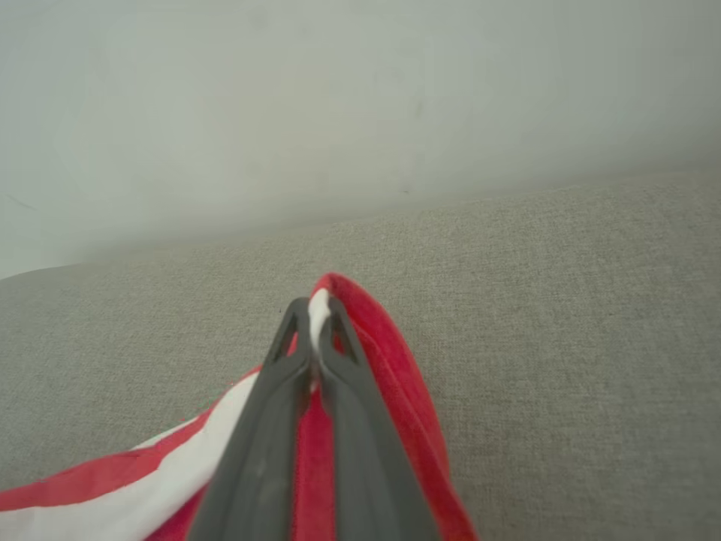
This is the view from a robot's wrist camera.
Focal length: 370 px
depth of point x=149, y=162	0.34 m
farther from camera (point x=160, y=397 vs point x=324, y=251)	point x=324, y=251
point x=47, y=278/point x=679, y=469 closer to camera	point x=679, y=469
camera depth of point x=176, y=125	0.31 m
distance from point x=679, y=469 to point x=324, y=251	0.18 m
point x=226, y=172 depth	0.35 m
